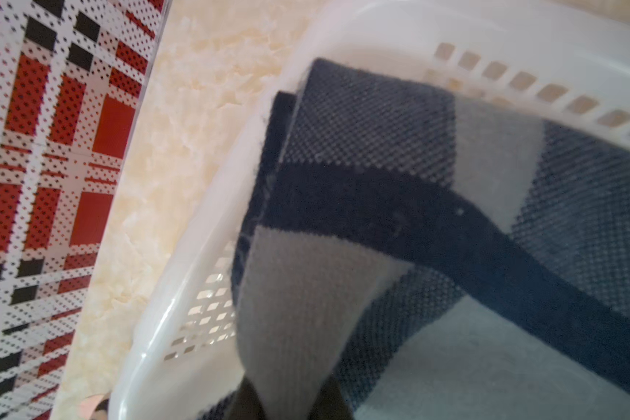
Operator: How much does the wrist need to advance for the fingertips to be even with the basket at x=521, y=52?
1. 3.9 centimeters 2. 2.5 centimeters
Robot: 1
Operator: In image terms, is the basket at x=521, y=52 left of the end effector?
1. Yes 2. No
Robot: 2
